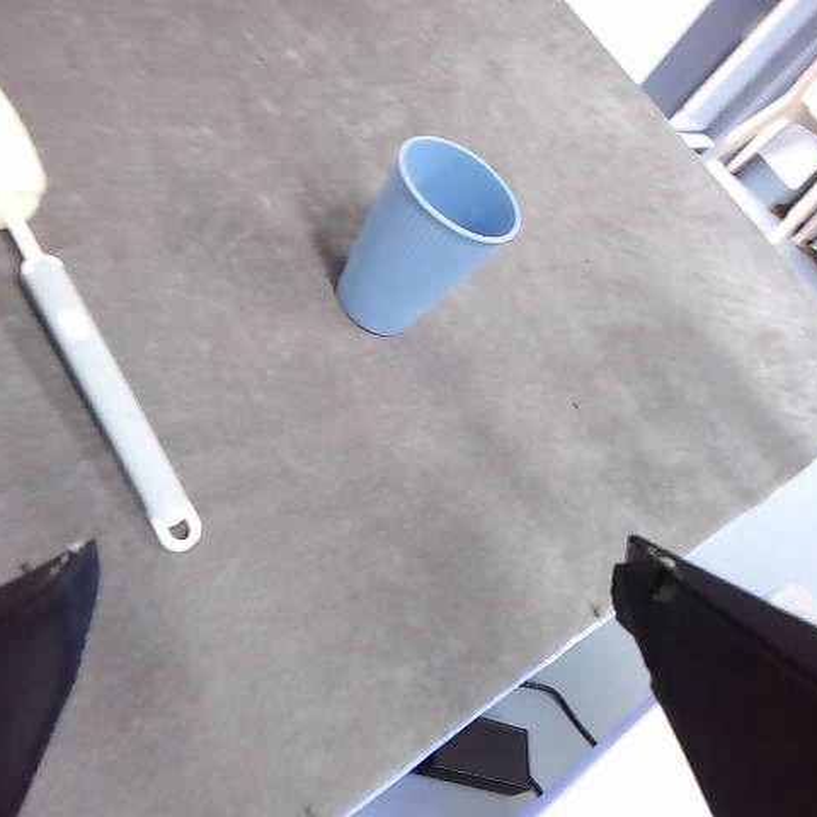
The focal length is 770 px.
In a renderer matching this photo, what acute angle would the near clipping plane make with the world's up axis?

43°.

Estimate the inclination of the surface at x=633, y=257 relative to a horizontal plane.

0°.

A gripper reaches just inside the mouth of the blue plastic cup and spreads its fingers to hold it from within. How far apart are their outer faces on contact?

80 millimeters.

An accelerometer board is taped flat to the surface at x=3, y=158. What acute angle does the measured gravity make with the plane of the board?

57°.

